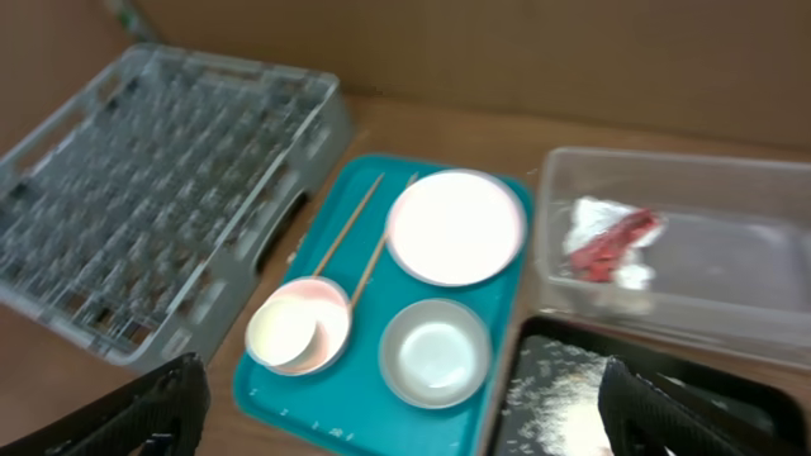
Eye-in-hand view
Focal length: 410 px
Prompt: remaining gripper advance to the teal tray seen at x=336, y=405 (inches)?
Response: about 11.0 inches

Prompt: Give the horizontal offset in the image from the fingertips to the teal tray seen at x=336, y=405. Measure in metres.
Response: left: 0.079 metres

